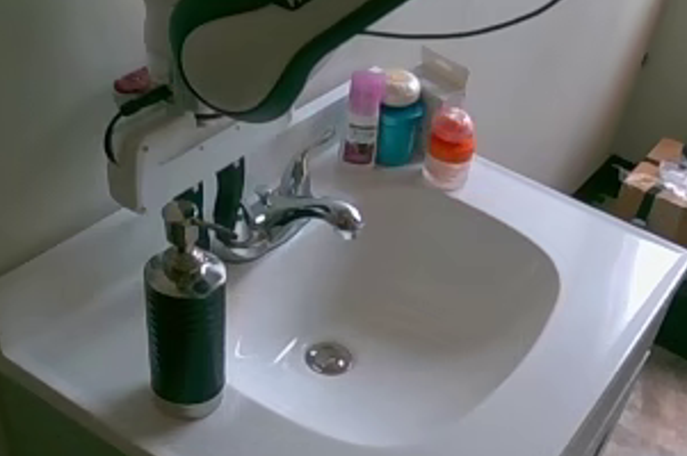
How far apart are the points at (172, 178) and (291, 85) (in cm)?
21.2
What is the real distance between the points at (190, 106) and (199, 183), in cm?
9.4
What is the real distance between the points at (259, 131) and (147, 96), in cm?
13.2
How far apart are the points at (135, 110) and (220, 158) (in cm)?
10.7
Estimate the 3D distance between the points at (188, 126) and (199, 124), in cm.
1.3
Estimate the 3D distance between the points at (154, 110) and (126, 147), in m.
0.04
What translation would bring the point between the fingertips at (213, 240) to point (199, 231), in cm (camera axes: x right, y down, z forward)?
-0.7, -0.5, -3.4
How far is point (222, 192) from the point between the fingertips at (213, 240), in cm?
5.9
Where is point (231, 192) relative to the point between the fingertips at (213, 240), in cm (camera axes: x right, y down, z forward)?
2.4, -4.2, -3.5
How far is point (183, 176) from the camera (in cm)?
79.3
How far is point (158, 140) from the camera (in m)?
0.75
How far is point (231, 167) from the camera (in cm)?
85.0
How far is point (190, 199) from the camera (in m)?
0.84
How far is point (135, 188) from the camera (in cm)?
75.4
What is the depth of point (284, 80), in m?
0.61
